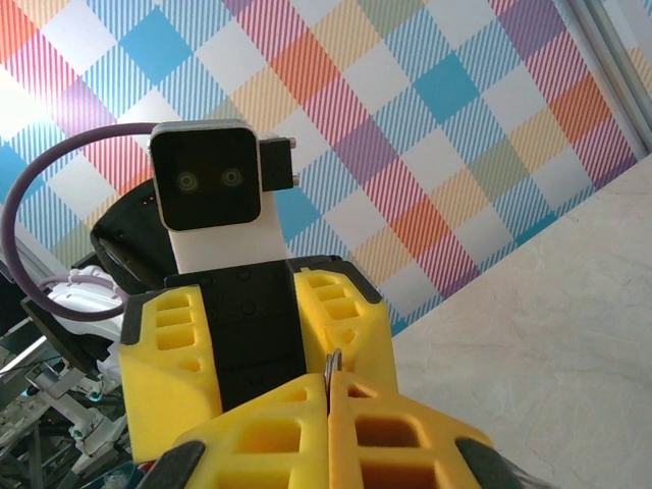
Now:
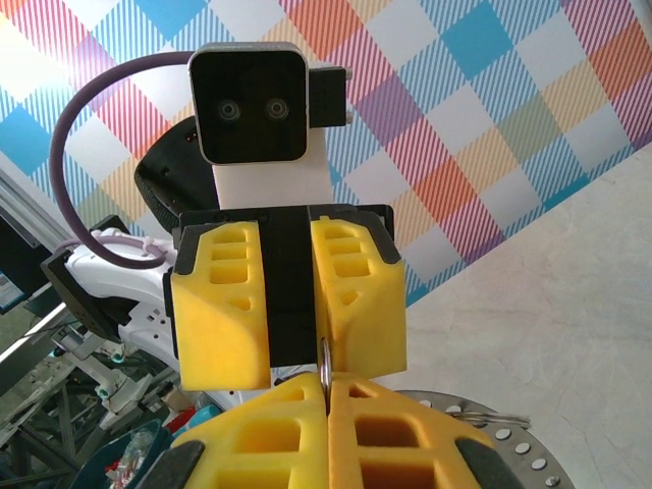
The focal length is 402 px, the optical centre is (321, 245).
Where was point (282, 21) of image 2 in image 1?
[264, 69]
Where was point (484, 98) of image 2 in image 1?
[455, 140]
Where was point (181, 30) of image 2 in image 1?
[168, 75]
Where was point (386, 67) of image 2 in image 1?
[362, 112]
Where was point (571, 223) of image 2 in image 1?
[539, 259]
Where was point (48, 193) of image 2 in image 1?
[30, 228]
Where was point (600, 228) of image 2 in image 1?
[566, 264]
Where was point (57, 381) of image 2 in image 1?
[29, 422]
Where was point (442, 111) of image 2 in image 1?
[416, 152]
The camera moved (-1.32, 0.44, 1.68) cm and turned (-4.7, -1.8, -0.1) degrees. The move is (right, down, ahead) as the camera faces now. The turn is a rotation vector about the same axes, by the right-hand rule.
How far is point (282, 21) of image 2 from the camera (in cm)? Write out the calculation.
Match in image 1: (264, 69)
Lens distortion: small
With the camera's turn undone = (264, 69) rotated by (4.7, 1.8, 0.1) degrees = (275, 29)
Disparity in y = 29 - 21 = 8 px, too small to triangulate
Depth ~ 62.8 cm
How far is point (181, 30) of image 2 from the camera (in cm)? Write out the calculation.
Match in image 1: (168, 75)
Lens distortion: small
With the camera's turn undone = (168, 75) rotated by (4.7, 1.8, 0.1) degrees = (177, 37)
Disparity in y = 37 - 30 = 7 px, too small to triangulate
Depth ~ 62.9 cm
